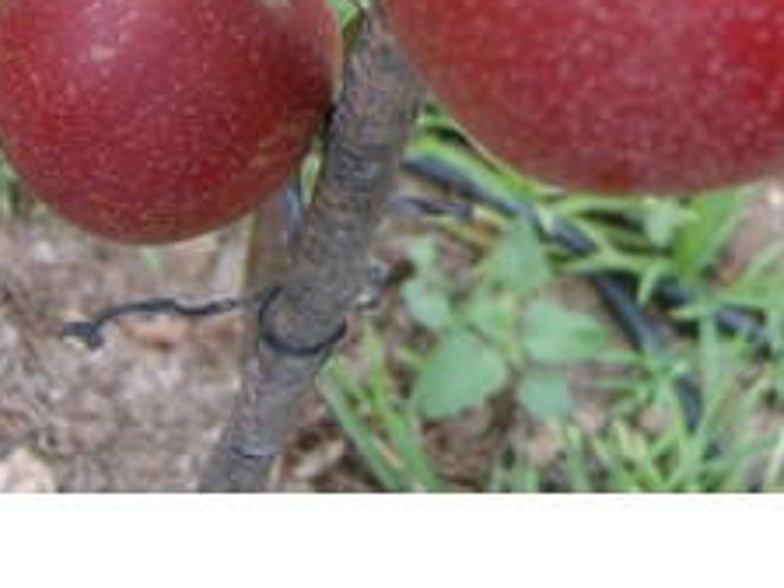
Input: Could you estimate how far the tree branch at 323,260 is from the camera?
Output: Approximately 565 millimetres.
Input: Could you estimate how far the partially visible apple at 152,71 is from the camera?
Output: Approximately 537 millimetres.
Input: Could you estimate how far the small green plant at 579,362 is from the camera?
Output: Approximately 883 millimetres.
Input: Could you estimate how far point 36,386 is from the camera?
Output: Approximately 812 millimetres.
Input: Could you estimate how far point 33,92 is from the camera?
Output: Approximately 541 millimetres.
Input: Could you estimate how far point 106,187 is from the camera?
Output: Approximately 545 millimetres.
